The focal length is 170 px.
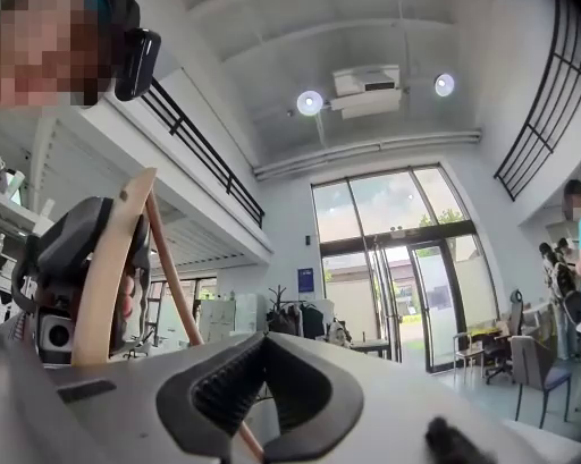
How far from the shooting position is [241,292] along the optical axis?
3287 mm

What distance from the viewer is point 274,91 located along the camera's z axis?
3.47 meters

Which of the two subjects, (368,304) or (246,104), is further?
(246,104)

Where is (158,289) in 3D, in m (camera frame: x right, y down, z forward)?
(-3.862, 1.650, 3.977)

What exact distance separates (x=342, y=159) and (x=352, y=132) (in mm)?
1029

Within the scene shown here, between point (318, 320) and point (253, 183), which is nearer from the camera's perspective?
point (318, 320)

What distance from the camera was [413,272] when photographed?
2841mm

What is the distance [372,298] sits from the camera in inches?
112.34

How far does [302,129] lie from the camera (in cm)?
432.3

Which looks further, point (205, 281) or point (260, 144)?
point (260, 144)

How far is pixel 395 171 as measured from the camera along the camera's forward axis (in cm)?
397.5

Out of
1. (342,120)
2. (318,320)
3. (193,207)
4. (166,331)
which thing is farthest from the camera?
(342,120)

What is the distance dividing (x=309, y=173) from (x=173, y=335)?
17.421 feet

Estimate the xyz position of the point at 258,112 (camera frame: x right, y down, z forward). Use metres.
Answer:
(-0.723, -2.995, 3.846)

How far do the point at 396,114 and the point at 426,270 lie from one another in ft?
12.85

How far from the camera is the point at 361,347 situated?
2176mm

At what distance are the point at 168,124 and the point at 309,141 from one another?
146.61 inches

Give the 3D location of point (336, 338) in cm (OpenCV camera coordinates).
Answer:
(71.8, 154.9, 224.7)

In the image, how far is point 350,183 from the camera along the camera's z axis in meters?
4.14

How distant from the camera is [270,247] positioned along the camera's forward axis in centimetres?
344.7

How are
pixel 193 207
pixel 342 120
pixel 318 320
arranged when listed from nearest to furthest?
pixel 193 207
pixel 318 320
pixel 342 120

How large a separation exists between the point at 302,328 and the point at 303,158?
3586 mm

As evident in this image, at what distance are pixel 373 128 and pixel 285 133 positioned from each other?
93.25 inches
